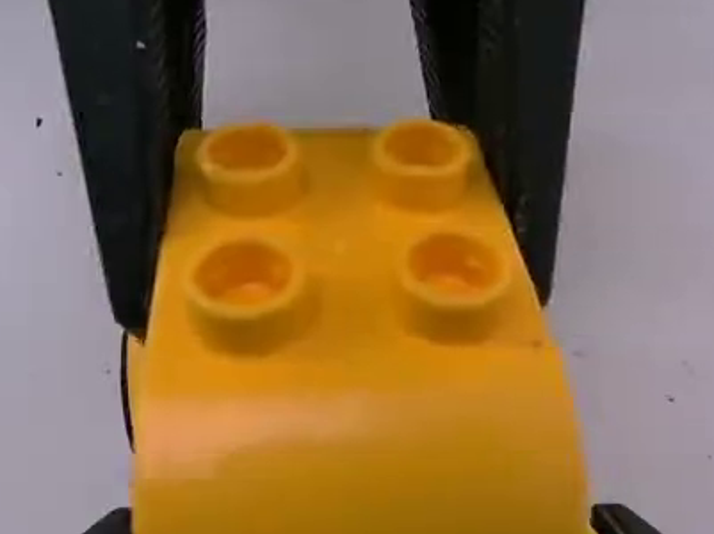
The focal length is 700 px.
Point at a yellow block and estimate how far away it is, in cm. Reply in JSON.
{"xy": [360, 506], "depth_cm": 5.1}
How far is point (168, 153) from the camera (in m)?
0.070
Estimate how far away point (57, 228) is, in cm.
15.5
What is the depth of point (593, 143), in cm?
17.5
